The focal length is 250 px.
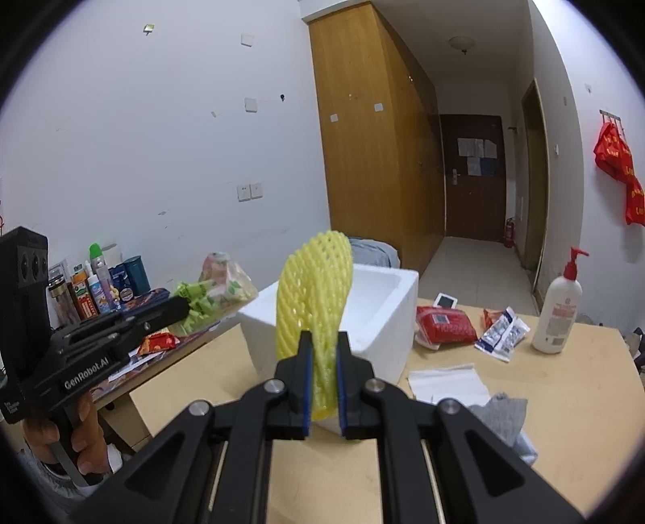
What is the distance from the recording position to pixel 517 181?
2596 mm

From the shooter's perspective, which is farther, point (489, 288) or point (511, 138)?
point (511, 138)

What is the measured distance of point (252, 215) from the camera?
1319 millimetres

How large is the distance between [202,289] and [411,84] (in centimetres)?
255.3

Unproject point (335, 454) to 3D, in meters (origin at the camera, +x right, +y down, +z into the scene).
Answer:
(0.014, 0.217, 0.242)

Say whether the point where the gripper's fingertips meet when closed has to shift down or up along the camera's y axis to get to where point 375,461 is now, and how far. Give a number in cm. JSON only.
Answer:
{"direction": "down", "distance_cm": 18.3}

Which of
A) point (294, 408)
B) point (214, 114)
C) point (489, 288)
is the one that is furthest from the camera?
point (489, 288)

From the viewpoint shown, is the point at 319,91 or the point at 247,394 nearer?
the point at 247,394

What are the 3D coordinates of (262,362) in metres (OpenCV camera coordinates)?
(-0.077, 0.112, 0.295)

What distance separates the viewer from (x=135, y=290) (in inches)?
29.98

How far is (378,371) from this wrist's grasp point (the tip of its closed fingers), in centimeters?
12.9

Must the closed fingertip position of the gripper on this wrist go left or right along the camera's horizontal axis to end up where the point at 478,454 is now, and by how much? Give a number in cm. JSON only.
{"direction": "right", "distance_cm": 4.3}

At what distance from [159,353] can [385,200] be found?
159.5cm

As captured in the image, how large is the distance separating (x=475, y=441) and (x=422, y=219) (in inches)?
93.53

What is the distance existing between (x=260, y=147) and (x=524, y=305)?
2.387 m

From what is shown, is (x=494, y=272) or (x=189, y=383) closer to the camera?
(x=189, y=383)

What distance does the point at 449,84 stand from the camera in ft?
8.697

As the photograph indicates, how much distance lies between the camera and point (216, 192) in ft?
3.617

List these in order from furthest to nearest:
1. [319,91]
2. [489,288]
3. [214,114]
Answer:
[489,288] → [319,91] → [214,114]

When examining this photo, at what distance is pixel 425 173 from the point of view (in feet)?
7.184

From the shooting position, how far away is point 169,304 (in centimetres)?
15.4

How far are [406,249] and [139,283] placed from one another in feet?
5.644

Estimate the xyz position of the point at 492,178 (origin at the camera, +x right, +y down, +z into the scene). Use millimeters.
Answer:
(2606, -1481, 2952)

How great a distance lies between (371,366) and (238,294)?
3.95 inches

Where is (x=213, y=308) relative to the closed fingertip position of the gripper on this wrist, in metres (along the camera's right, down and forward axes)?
(-0.077, -0.013, 0.029)

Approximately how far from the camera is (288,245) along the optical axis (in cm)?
159.4

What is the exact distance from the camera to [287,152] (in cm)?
144.8
